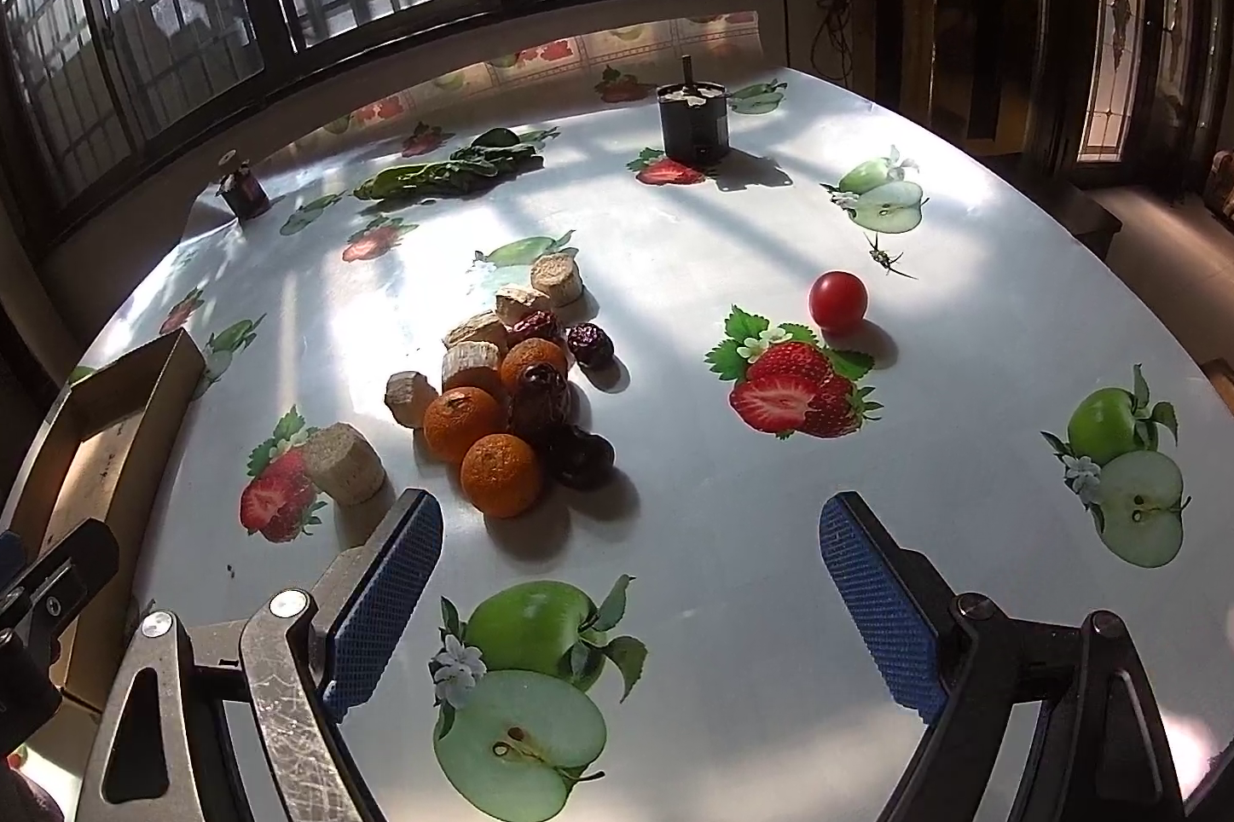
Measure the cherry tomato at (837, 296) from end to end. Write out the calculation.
Real span ≈ 3.2 cm
Endpoints: (837, 270), (837, 337)
Apparent span = 337 − 270 = 67 px
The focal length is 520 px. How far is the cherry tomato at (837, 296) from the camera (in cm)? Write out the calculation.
Distance = focal length × real span / apparent span = 520 × 3.2 / 67 = 24.8 cm
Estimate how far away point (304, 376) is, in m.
0.287
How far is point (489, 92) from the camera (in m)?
0.609
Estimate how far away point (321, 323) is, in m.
0.327
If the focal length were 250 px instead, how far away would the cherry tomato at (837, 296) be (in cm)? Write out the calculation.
Distance = focal length × real span / apparent span = 250 × 3.2 / 67 = 11.9 cm
